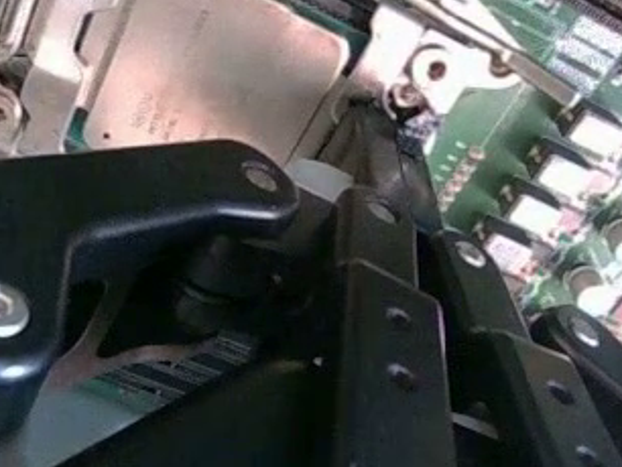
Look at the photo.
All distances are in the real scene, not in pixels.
distance between the spot at (125, 291) and the spot at (391, 110): 67 mm
the spot at (553, 264) z-depth: 176 mm
depth at the spot at (391, 110): 149 mm
foreground pick, the spot at (122, 258) vs the spot at (55, 94): the spot at (122, 258)
nearer item, the spot at (125, 291) vs the spot at (309, 120): the spot at (125, 291)
the spot at (421, 165) camera range: 143 mm
line length the spot at (421, 165) to the spot at (55, 94): 69 mm
the spot at (309, 120) → the spot at (122, 258) length: 65 mm
